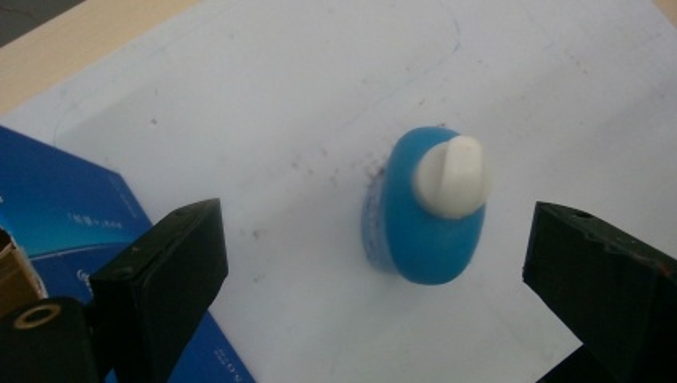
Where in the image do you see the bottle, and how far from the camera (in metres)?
[427,232], 0.165 metres

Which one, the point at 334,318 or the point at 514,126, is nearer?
the point at 334,318

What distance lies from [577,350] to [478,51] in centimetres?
30.9

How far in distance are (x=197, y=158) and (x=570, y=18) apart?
0.422m

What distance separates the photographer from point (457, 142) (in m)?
0.144

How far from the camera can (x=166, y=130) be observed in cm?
34.8

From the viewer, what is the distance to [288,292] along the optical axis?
12.77 inches

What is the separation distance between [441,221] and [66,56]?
0.435m

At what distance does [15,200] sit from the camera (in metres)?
0.185

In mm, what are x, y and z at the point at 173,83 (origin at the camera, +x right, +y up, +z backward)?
(-171, 112, -355)

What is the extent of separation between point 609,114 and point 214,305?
17.25 inches

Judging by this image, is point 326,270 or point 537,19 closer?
point 326,270

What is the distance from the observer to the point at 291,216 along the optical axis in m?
0.335

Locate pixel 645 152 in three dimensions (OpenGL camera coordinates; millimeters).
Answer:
(312, 40, -349)

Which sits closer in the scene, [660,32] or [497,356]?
[497,356]

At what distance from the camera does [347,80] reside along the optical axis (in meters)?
0.359

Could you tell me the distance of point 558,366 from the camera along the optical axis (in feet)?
1.046

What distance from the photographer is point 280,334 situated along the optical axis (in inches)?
12.55
